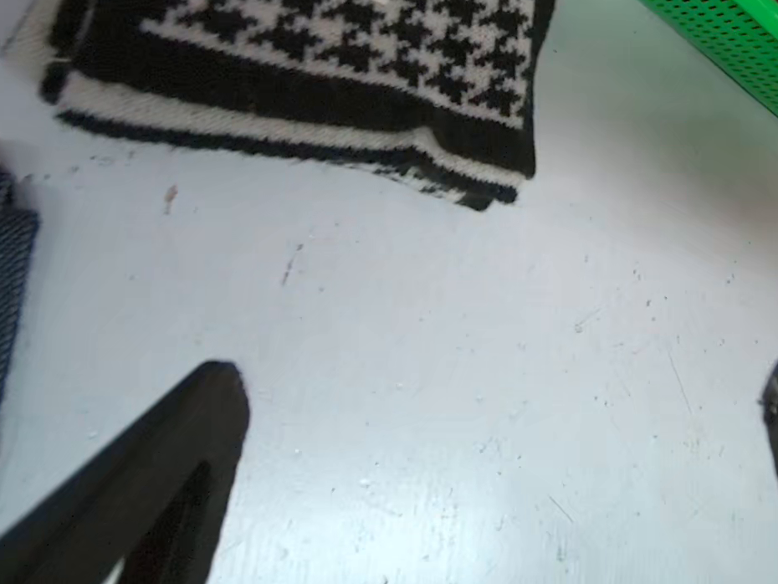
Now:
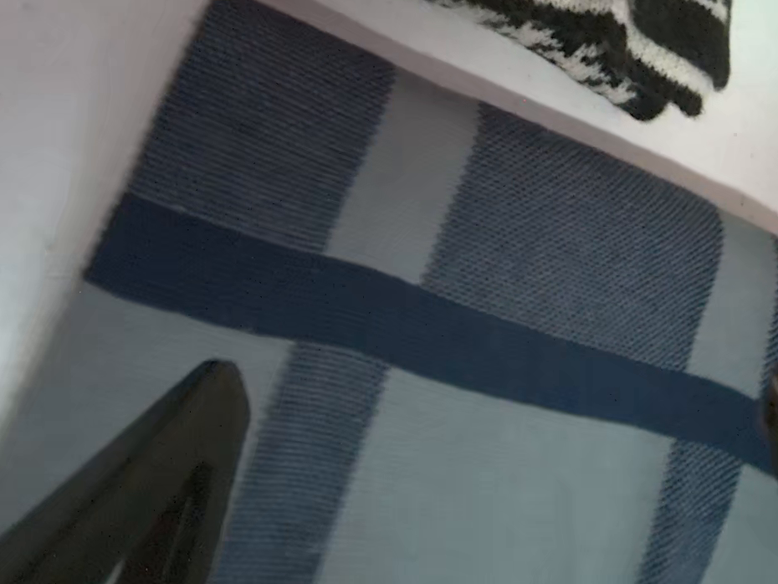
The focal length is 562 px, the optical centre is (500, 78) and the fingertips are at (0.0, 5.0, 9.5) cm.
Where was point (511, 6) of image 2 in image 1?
[335, 155]
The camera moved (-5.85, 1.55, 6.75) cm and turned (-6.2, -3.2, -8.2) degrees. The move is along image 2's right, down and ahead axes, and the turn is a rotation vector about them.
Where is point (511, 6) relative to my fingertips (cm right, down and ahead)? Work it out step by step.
Same point in image 1: (335, 155)
Lens distortion: small
Without the rotation = (335, 155) rotated by (6.2, 3.2, 8.2) degrees = (365, 72)
Shift in x = 365 - 511 = -146 px
Pixels from centre = 365 - 500 = -135 px
Depth = (focal length * move right - pixels from centre * move ahead) / shift = (562 * (-5.85) - (-135) * 6.75) / (-146) = (-3287.7 - (-911.25)) / (-146) = -2376.45 / (-146) = 16.3 cm
Right of the camera = (x - centre x) * depth / focal length = (511 - 500) * 16.3 / 562 = 0.3 cm
Down from the camera = (y - centre y) * depth / focal length = (6 - 78) * 16.3 / 562 = -2.1 cm
Offset = (right, down, depth) - fingertips = (0.3, -2.1, 16.3) - (0.0, 5.0, 9.5) = (0.3, -7.1, 6.8) cm
Between the fingers? no
